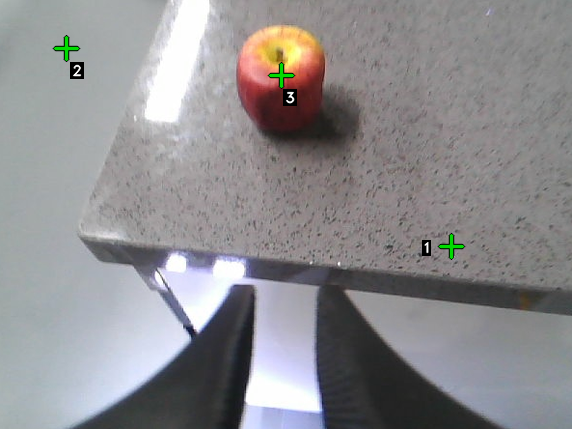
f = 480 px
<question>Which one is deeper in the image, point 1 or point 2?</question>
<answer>point 2</answer>
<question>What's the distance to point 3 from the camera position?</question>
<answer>31.7 centimeters</answer>
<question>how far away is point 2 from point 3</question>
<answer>164.8 centimeters</answer>
